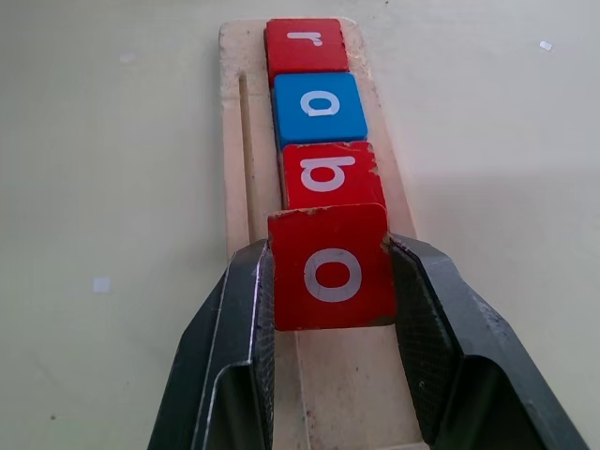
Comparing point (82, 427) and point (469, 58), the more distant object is point (469, 58).
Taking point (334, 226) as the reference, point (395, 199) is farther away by 3.5 cm.
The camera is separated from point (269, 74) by 13.4 cm.
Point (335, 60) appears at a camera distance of 13.5 cm.
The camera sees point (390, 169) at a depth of 13.7 cm.
